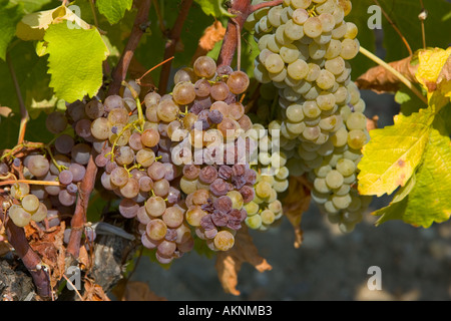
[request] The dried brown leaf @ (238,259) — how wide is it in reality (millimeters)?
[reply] About 46 millimeters.
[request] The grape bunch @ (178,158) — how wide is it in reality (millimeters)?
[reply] About 96 millimeters.
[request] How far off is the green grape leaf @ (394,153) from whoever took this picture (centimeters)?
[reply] 58.3 centimeters or so.
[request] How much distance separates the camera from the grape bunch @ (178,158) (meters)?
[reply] It's 0.533 meters away.
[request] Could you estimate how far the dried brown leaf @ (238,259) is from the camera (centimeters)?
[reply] Close to 70.2 centimeters.
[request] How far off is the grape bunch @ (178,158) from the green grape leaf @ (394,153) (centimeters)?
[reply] Around 15.2 centimeters.
